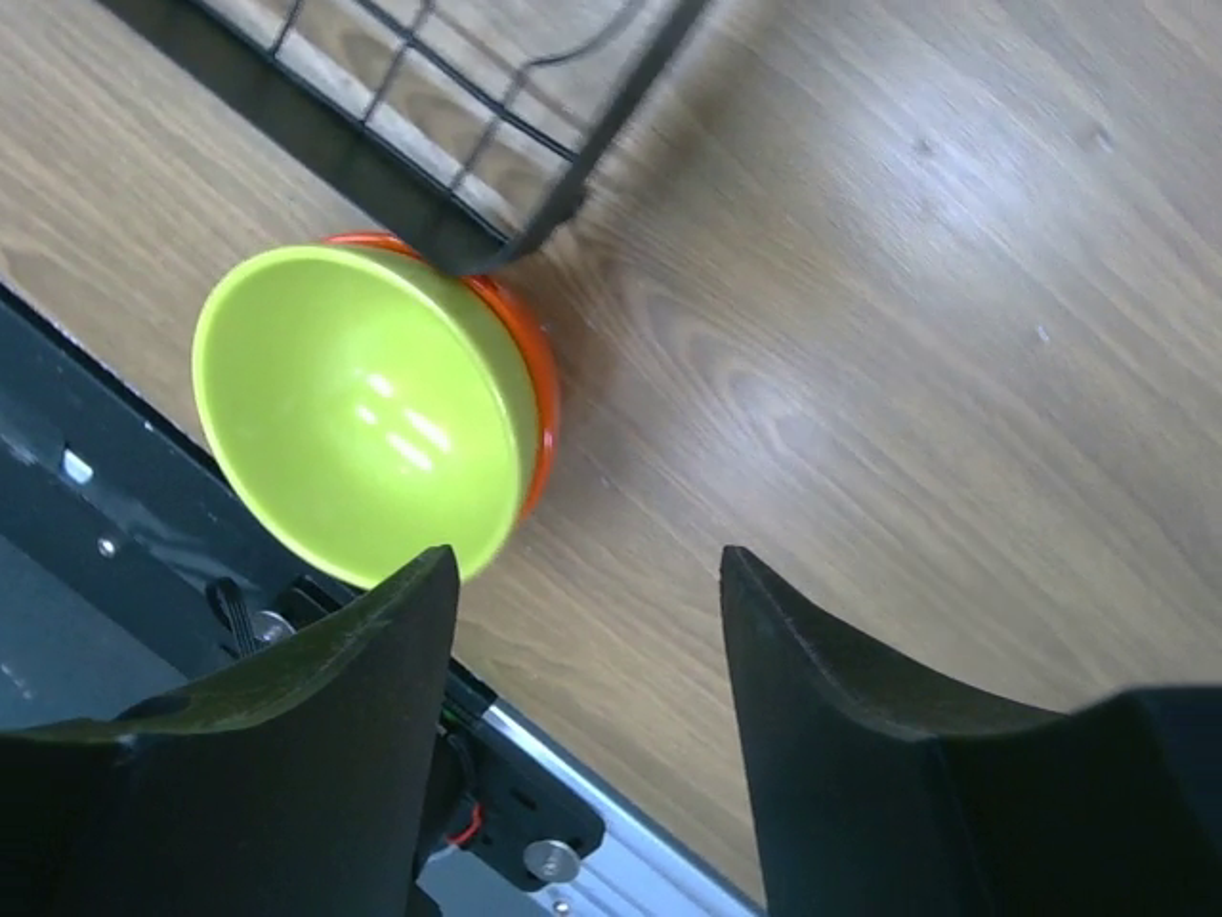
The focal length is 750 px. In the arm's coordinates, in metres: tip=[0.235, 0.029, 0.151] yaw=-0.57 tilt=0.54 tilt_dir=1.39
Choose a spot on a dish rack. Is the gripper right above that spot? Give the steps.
Dish rack: at (434, 115)
Going straight down, the gripper lands at: (683, 379)
Offset right in the image ≈ -0.088 m
Offset up in the image ≈ 0.091 m
Image right, in the arm's axes = (cos(yaw), sin(yaw)) = (cos(-0.57), sin(-0.57)) = (0.842, -0.540)
Image up, in the arm's axes = (-sin(yaw), cos(yaw)) = (0.540, 0.842)
Move = offset right × image right + offset up × image up = -0.088 × (0.842, -0.540) + 0.091 × (0.540, 0.842) = (-0.025, 0.124) m
New position = tip + move = (0.235, 0.029) + (-0.025, 0.124) = (0.210, 0.153) m
Distance to move = √((-0.025)² + 0.124²) = 0.126 m
Lined up (within 0.02 m)? 0.126 ≥ 0.02, so no
